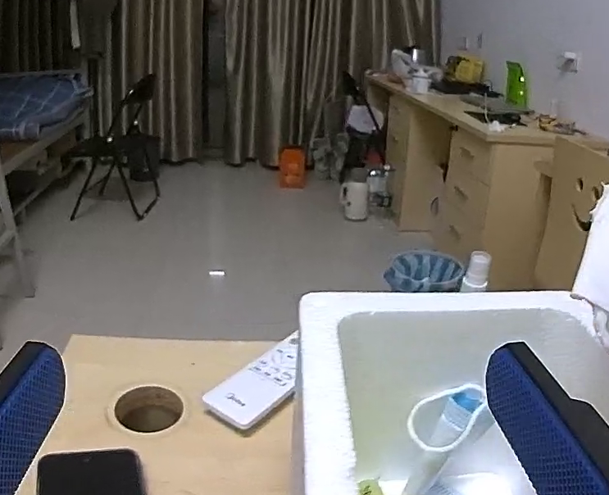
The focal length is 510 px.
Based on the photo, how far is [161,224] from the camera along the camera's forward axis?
2.599 meters

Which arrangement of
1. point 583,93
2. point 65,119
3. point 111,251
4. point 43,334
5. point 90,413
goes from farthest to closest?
point 65,119
point 111,251
point 583,93
point 43,334
point 90,413

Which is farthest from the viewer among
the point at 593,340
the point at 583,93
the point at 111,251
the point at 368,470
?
the point at 111,251

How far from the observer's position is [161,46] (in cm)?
322.1

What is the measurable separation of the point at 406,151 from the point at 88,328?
1.721 meters

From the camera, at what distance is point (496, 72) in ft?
8.402

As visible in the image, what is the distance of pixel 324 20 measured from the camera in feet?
10.675

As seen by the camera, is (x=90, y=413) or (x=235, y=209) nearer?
(x=90, y=413)

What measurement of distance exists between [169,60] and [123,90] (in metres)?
0.400

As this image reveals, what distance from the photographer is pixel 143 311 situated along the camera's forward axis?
1.846m

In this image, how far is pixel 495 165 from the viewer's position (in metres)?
1.599

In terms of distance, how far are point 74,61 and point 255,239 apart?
1.987 meters

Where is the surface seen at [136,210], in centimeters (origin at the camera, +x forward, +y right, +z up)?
(267.1, -92.3, 19.6)

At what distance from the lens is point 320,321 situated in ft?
0.821

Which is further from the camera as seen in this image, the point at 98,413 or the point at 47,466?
the point at 98,413

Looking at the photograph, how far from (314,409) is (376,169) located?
8.983ft

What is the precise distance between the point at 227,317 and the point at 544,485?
181.7cm

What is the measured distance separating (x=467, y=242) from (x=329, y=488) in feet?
5.935

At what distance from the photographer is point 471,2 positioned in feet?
9.089

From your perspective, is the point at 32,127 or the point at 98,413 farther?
the point at 32,127

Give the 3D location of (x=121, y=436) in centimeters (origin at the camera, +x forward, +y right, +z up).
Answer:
(36.3, -14.1, -15.3)

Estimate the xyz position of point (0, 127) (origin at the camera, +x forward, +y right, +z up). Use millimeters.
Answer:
(2350, -1664, 628)

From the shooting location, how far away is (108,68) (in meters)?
3.221
